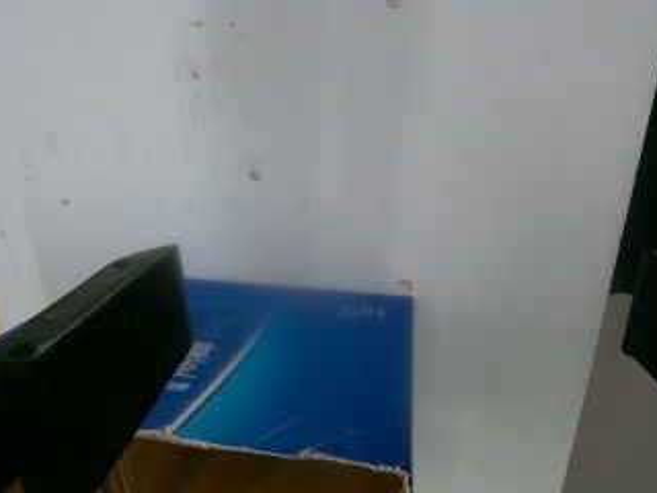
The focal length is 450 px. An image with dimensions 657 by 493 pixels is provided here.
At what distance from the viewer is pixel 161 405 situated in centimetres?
22.1

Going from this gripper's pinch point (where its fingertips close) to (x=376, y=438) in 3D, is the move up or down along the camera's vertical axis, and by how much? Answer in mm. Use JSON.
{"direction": "down", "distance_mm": 79}

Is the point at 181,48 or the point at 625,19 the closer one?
the point at 625,19

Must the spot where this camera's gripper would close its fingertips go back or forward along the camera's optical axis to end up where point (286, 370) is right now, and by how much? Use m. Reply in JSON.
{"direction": "forward", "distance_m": 0.135}

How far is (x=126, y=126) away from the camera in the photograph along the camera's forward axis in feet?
1.072

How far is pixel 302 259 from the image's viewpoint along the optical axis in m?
0.339

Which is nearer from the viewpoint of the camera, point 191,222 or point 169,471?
point 169,471

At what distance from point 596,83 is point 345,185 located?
17.1 cm

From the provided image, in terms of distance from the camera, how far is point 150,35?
301 millimetres

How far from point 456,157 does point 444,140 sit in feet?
0.045

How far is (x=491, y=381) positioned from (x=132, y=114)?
336 mm

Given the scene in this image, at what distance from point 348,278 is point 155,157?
0.166 metres

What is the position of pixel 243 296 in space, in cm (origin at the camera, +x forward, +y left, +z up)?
(33.3, 6.2, -3.7)

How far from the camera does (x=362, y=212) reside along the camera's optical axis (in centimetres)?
31.8

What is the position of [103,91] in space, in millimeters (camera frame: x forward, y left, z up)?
(321, 155, 108)

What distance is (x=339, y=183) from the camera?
313 mm

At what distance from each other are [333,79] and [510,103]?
0.375 ft

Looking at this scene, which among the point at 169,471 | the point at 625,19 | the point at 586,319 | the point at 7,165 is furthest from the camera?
the point at 7,165

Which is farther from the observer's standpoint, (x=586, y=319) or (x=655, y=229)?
(x=655, y=229)

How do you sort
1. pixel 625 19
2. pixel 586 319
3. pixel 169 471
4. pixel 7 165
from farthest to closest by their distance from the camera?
1. pixel 7 165
2. pixel 586 319
3. pixel 169 471
4. pixel 625 19

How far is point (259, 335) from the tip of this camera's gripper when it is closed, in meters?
0.186

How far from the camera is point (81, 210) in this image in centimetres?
35.8

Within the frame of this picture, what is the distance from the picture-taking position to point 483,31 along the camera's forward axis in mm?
264

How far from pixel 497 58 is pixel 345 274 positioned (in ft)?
0.586

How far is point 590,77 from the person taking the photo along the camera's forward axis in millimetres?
261

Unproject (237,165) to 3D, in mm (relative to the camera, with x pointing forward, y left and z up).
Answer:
(322, 64, 58)

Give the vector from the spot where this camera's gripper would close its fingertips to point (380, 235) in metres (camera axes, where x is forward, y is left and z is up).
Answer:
(0.209, -0.020, 0.016)
